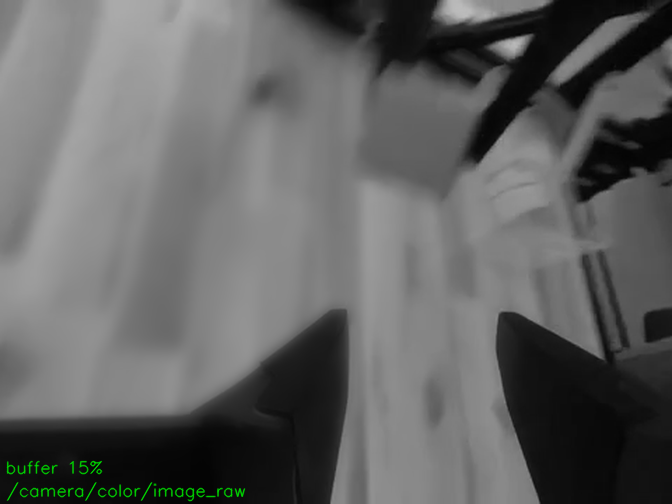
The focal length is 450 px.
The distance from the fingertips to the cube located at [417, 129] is 6 centimetres.
